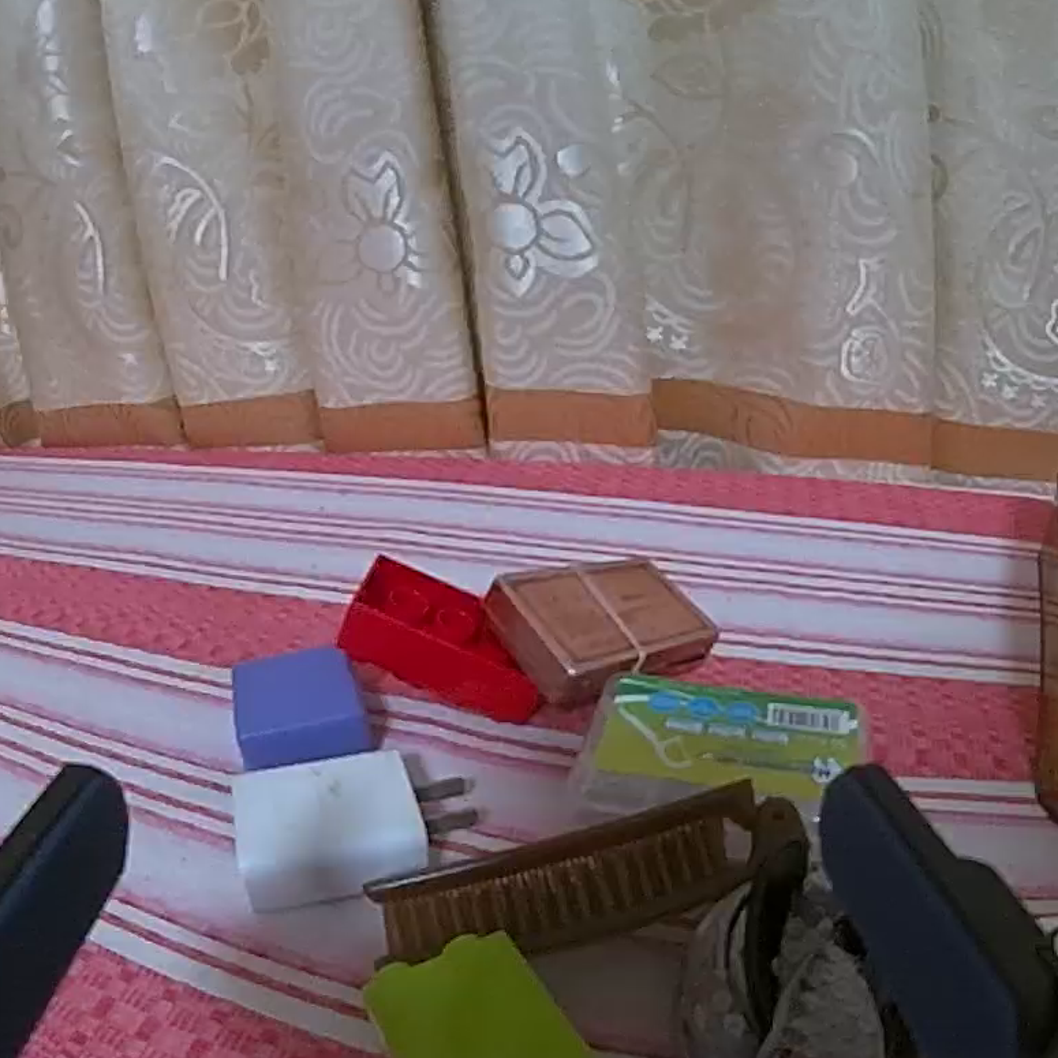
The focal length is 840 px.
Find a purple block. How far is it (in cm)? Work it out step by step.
Location: (301, 707)
Opposite edges: (233, 719), (365, 696)
Apparent span = √((365 - 233)² + (719 - 696)²) = 134 px
True span ≈ 4.0 cm
Depth = focal length · true span / apparent span = 840 · 4.0 / 134 = 25.1 cm
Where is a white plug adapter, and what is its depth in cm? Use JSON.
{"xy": [332, 826], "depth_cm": 19.5}
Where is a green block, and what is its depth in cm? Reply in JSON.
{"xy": [482, 1055], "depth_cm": 12.7}
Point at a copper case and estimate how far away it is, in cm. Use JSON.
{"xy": [601, 625], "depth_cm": 25.3}
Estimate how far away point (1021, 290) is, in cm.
35.0
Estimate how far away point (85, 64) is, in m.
0.39
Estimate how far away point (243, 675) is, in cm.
25.3
